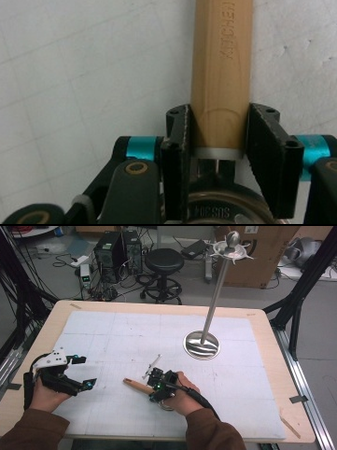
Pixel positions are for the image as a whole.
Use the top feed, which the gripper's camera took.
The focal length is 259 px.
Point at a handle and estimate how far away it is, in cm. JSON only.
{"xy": [221, 50], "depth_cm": 8.5}
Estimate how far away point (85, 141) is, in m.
0.113
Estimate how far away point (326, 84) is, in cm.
10.8
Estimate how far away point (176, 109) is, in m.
0.091
